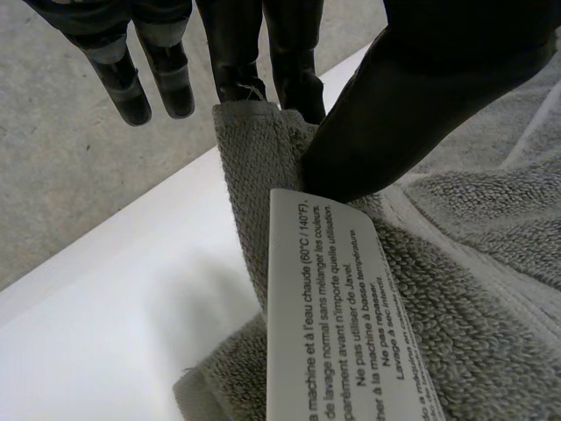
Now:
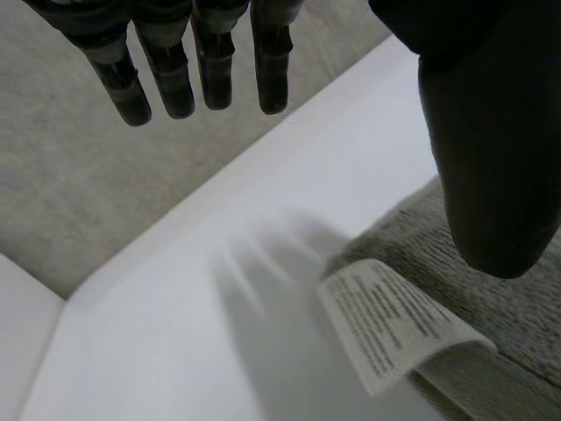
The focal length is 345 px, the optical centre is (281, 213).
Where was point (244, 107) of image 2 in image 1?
[135, 157]
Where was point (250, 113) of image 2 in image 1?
[141, 163]
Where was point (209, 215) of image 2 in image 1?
[79, 276]
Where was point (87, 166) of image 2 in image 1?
out of view
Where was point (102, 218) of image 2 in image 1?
out of view
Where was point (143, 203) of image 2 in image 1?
[4, 257]
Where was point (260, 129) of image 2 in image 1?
[152, 180]
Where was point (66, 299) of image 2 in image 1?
out of view
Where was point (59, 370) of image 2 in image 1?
out of view
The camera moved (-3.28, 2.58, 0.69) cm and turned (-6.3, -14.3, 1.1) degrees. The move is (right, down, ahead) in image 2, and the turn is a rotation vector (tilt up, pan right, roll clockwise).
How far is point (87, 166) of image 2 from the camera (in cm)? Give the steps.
Match in image 1: out of view, so can't triangulate
Estimated depth ≈ 49.3 cm
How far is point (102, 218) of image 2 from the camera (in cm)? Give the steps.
Match in image 1: out of view, so can't triangulate
Estimated depth ≈ 51.9 cm
